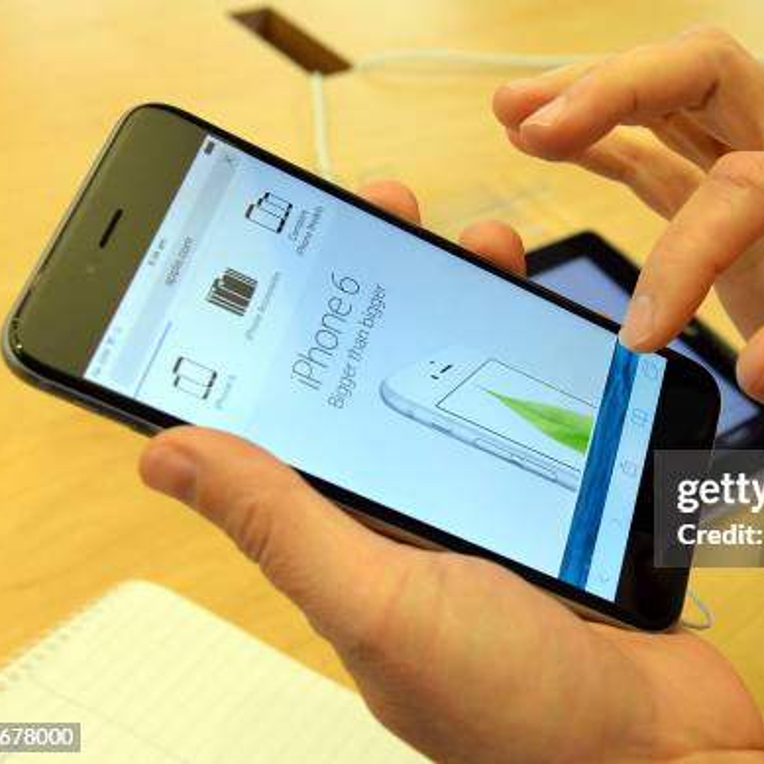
Roughly how long would you say the black smartphone at column 364, row 364 is?
1: 21.5 cm
2: 13.2 cm
2: 13.2 cm
Give me the range from the camera to the black smartphone at column 364, row 364.
1: 116.9 cm
2: 15.4 cm
3: 59.5 cm
4: 30.2 cm
4: 30.2 cm
